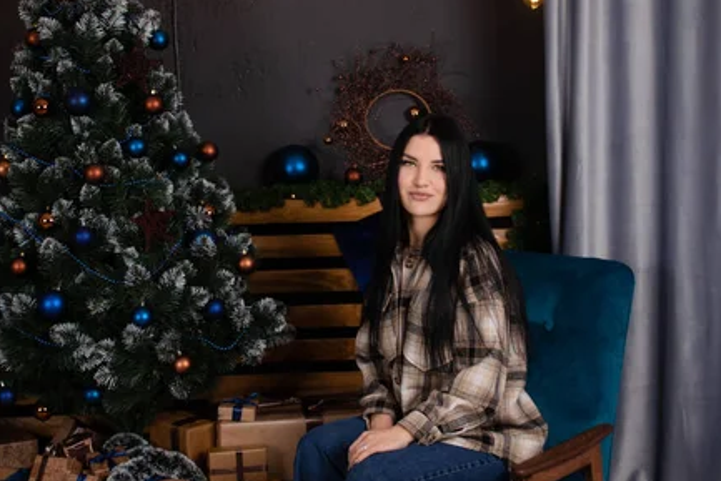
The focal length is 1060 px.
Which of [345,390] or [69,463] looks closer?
[69,463]

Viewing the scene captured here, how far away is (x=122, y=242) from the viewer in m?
3.22

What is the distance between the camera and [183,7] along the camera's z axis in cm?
465

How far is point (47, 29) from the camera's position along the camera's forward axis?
3.24 meters

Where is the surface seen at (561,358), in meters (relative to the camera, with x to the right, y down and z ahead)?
(0.53, 0.31, 2.80)

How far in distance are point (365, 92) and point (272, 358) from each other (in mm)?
1289

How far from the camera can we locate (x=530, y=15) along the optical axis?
4.57 meters

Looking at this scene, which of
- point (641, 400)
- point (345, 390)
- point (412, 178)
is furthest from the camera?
point (345, 390)

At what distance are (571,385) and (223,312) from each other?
116cm

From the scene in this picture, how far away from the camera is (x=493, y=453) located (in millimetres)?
2515

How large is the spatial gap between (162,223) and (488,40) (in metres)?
1.95

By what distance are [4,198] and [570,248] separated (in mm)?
1774

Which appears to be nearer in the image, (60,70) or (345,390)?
(60,70)

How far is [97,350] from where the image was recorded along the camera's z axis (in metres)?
3.17

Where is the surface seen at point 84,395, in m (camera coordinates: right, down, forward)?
(-0.87, 0.49, 3.30)

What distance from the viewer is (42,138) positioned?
3254 millimetres

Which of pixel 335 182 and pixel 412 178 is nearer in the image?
pixel 412 178

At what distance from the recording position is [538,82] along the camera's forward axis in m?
4.58

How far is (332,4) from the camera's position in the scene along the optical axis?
183 inches

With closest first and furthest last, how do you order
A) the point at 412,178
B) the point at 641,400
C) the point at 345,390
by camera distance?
the point at 412,178 < the point at 641,400 < the point at 345,390

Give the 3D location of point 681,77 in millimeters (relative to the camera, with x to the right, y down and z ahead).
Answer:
(936, -475, 3108)

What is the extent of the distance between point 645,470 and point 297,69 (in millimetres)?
2363

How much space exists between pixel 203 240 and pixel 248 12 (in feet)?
5.55
